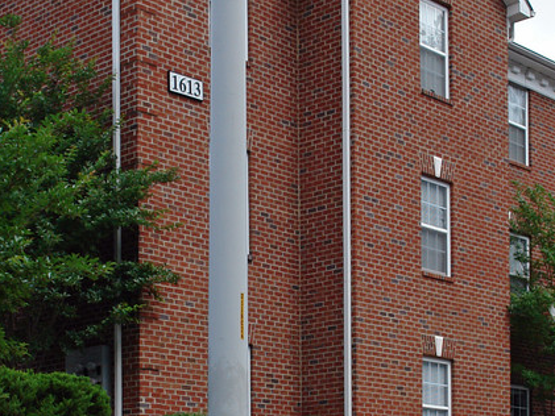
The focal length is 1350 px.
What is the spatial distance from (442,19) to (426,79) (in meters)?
1.23

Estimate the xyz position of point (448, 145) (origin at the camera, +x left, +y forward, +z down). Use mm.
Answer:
(-2866, 22398, -1048)

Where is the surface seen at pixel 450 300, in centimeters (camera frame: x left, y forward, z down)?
(-282, 2195, 151)

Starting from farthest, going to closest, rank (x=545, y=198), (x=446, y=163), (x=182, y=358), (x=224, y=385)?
(x=545, y=198)
(x=446, y=163)
(x=182, y=358)
(x=224, y=385)

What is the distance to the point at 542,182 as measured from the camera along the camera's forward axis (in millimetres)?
27494

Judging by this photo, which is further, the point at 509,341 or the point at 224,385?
the point at 509,341

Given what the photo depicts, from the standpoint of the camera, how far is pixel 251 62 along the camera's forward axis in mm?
20240

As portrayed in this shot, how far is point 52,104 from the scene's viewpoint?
18940mm

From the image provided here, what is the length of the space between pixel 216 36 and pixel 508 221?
1621 centimetres

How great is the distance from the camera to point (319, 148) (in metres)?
20.6

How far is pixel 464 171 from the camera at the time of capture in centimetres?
2268

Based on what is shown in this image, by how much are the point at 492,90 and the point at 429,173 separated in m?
2.78

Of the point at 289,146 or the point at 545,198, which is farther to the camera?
the point at 545,198

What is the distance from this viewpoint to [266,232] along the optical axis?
20.1 m

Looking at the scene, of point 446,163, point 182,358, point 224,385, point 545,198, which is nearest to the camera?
point 224,385

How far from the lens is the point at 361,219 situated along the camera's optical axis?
20255mm

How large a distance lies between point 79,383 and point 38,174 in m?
7.56

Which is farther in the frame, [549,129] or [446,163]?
[549,129]

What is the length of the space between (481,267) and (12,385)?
382 inches

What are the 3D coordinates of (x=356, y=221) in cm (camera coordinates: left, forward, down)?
(-119, 2018, 21)

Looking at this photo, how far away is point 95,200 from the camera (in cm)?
1749

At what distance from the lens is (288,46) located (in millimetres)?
21044

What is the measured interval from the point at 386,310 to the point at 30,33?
22.6 feet
